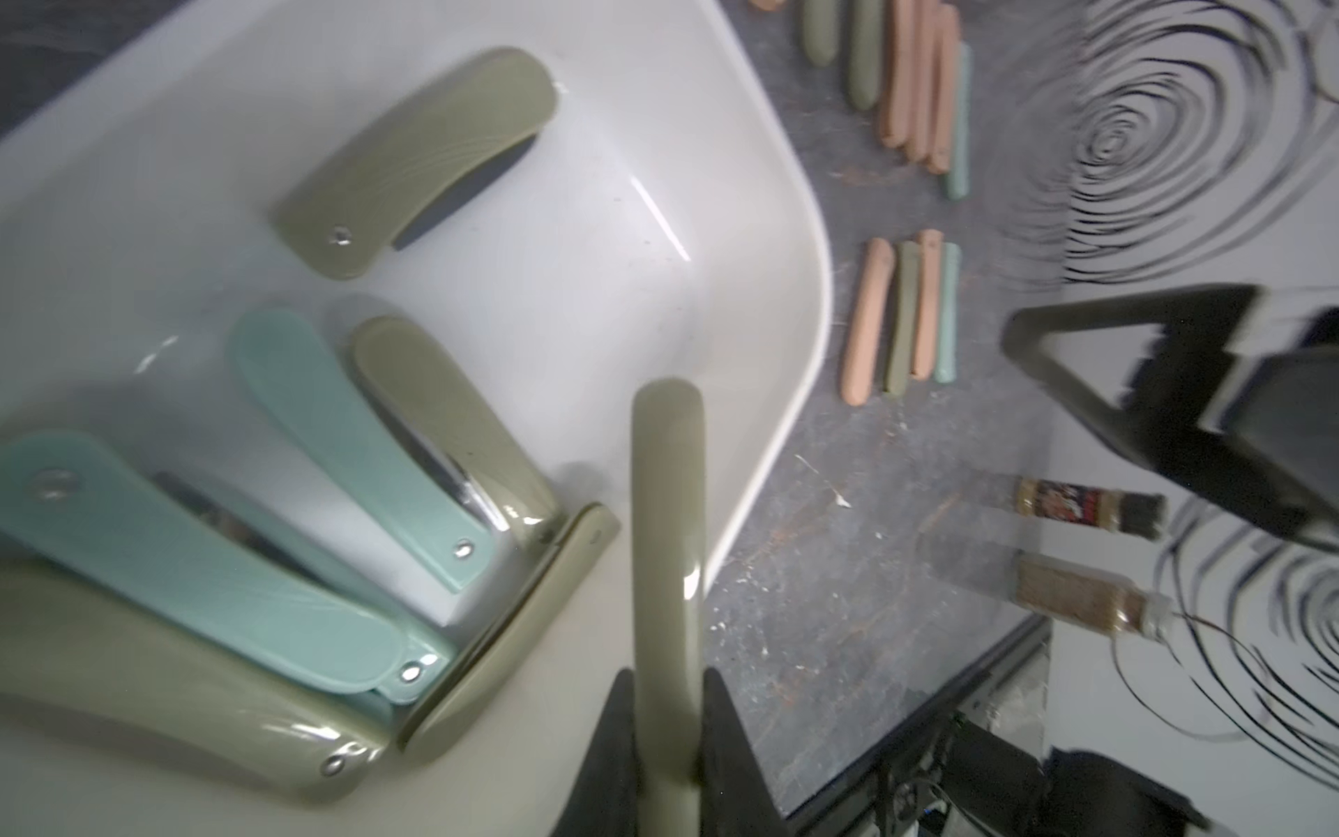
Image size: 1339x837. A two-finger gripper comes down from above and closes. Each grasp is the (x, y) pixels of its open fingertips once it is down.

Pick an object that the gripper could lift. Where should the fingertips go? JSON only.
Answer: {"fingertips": [[847, 278], [884, 311]]}

